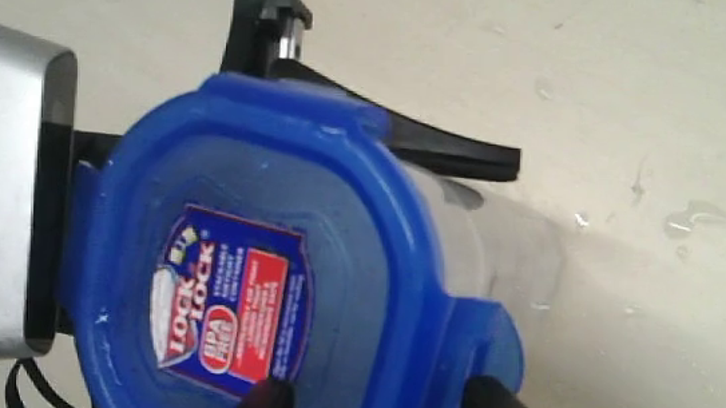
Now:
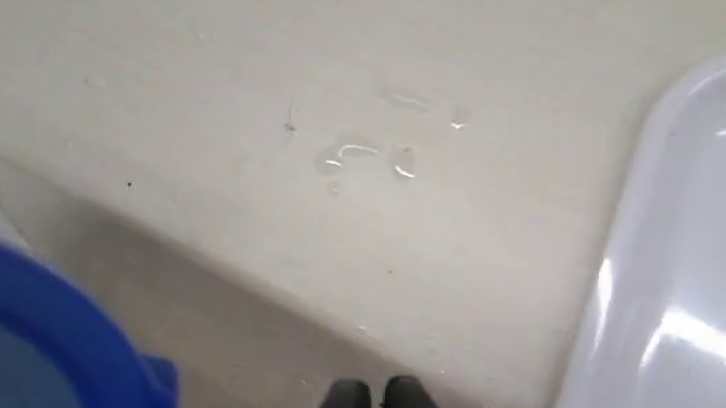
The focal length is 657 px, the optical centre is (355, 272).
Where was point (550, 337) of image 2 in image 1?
out of view
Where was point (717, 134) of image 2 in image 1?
out of view
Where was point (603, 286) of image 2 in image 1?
out of view
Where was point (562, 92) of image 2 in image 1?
out of view
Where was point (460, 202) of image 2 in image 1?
out of view
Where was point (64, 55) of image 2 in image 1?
[417, 58]
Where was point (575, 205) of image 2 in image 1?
out of view
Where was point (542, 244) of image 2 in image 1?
out of view
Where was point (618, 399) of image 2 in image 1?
out of view
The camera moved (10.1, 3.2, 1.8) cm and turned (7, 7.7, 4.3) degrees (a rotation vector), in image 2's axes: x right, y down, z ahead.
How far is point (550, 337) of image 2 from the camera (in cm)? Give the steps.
Same point in image 1: out of view, so can't triangulate
Depth ≈ 19.3 cm
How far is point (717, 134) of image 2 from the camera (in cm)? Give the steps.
Same point in image 1: out of view, so can't triangulate
Depth ≈ 18.4 cm
